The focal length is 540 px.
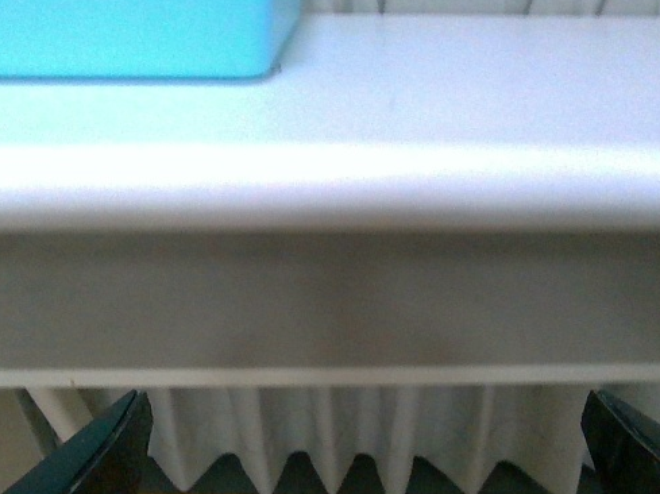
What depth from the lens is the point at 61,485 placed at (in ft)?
0.228

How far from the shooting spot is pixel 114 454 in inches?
3.16

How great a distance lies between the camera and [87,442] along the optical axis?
0.258 feet

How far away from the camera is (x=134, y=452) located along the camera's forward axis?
8.8 centimetres

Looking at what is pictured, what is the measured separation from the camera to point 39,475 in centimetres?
7.1

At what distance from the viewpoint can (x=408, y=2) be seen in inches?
20.55

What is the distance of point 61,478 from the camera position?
70mm
